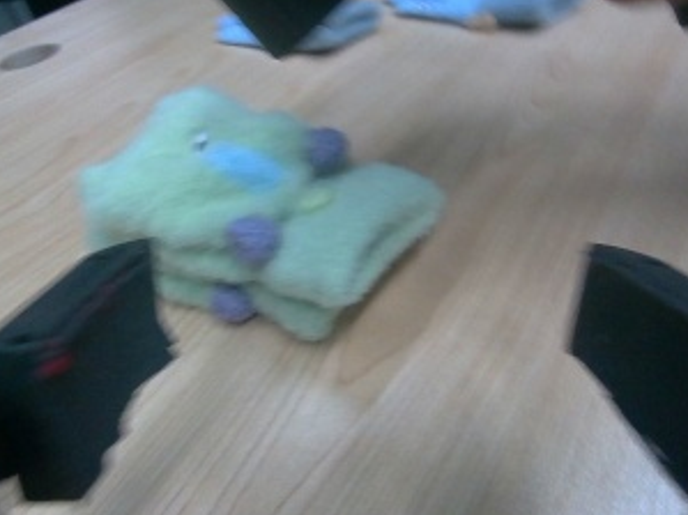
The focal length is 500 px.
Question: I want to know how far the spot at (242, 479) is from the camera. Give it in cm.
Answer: 13.5 cm

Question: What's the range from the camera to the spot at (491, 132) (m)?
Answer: 0.236 m

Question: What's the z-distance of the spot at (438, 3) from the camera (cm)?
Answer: 32.9 cm

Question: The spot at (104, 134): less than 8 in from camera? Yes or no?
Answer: No

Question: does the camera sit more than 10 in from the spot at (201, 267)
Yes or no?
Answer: No

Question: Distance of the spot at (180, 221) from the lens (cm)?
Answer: 16.4 cm

